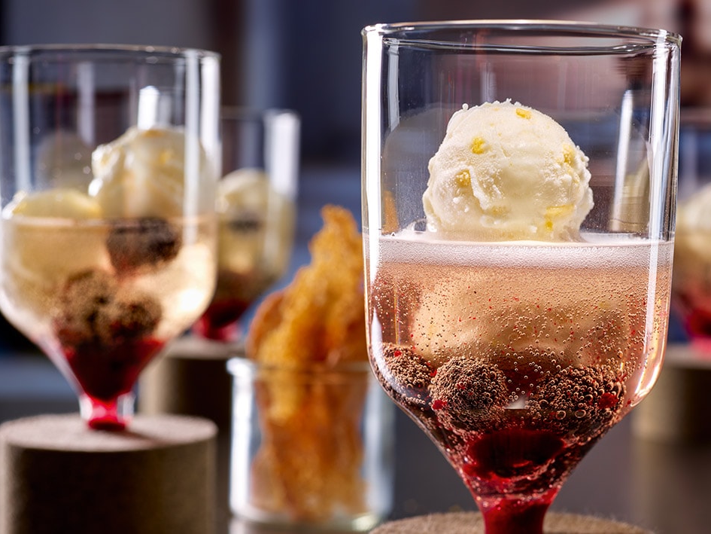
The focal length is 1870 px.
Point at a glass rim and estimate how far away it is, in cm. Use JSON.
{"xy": [527, 25], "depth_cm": 47.0}
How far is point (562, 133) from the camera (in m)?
0.471
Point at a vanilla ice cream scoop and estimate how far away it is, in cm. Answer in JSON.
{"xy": [508, 178], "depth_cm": 46.7}
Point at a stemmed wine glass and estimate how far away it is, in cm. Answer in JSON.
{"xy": [100, 204], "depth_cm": 58.4}
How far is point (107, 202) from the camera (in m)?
0.584
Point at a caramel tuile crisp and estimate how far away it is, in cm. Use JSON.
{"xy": [308, 397], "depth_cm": 64.8}
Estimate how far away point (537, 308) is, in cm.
46.5
